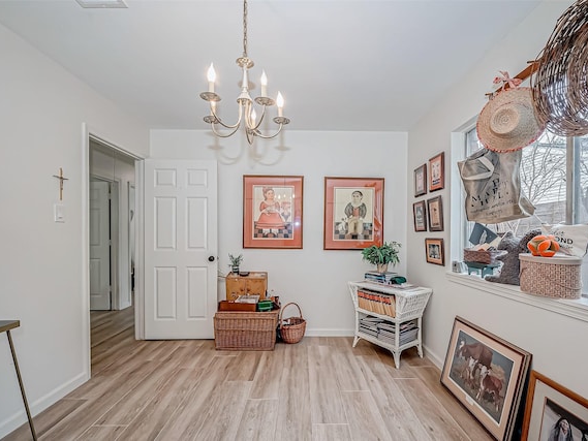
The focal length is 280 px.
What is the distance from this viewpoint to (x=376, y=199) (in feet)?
10.9

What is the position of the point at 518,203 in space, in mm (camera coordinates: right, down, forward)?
(1311, -97, 1602)

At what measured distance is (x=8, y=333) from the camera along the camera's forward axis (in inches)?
60.1

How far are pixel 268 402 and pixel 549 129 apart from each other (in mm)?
2296

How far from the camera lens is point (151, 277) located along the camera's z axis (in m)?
3.24

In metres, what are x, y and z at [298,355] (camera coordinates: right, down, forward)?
(0.05, 1.34, 2.79)

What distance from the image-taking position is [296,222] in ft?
11.0

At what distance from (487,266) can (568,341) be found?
0.67 meters

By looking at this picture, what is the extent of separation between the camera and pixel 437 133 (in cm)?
260

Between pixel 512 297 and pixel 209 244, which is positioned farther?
pixel 209 244

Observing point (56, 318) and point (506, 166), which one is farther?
point (56, 318)

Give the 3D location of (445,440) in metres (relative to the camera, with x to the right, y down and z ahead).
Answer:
(0.89, 1.28, 1.61)

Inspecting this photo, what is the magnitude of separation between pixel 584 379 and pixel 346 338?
7.40 ft

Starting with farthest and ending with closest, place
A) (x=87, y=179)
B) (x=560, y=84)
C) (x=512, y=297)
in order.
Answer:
1. (x=87, y=179)
2. (x=512, y=297)
3. (x=560, y=84)

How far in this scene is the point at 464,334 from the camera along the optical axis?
6.69 feet

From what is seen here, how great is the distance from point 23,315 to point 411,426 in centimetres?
256

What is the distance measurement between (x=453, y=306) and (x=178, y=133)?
342cm

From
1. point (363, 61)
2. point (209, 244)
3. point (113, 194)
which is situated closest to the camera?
point (363, 61)

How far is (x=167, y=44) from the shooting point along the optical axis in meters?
1.83

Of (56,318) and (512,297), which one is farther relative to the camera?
(56,318)

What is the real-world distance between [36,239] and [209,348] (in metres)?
1.81

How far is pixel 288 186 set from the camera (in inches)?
132

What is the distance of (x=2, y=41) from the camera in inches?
68.1
